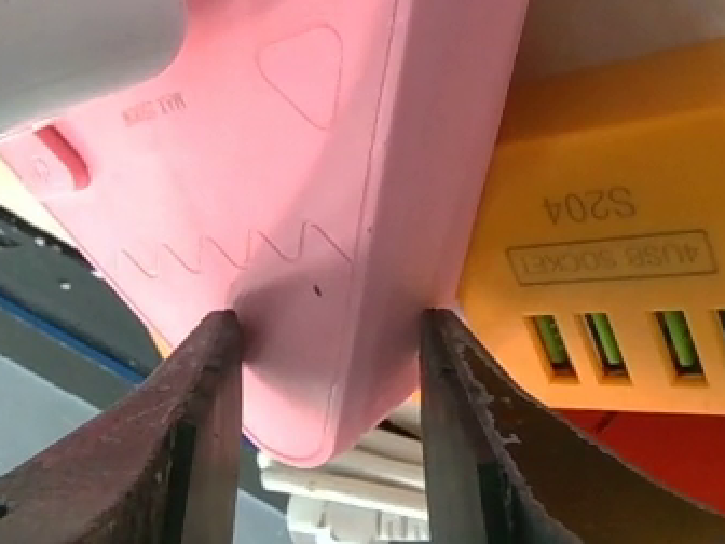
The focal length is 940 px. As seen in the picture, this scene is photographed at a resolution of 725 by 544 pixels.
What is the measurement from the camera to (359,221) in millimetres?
118

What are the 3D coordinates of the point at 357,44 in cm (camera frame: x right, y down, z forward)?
(-0.1, -2.6, 10.5)

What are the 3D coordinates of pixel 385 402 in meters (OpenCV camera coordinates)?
(0.004, 0.020, 0.149)

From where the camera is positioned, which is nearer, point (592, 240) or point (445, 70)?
point (445, 70)

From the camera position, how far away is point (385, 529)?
30.6 centimetres

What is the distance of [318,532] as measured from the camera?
30.7 centimetres

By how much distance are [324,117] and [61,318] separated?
0.882ft

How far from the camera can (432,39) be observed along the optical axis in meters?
0.104

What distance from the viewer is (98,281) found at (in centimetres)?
31.8

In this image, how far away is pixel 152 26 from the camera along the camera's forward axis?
102 millimetres

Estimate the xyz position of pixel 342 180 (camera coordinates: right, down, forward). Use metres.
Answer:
(-0.003, -0.012, 0.116)

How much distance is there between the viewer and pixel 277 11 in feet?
0.358

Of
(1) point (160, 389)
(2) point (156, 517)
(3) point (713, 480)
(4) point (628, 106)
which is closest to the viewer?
(2) point (156, 517)

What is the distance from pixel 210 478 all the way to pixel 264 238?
0.044 metres

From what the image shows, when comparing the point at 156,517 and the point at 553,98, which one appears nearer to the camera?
the point at 156,517

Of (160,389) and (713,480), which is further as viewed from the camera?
(713,480)

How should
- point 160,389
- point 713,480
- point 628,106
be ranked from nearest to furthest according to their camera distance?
1. point 160,389
2. point 628,106
3. point 713,480

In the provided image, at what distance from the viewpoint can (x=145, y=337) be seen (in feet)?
1.104

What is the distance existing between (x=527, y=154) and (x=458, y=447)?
5.7 centimetres

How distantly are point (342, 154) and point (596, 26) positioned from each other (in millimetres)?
59

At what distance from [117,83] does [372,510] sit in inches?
8.58

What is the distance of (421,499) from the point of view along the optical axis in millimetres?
286

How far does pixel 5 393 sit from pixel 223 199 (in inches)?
14.29
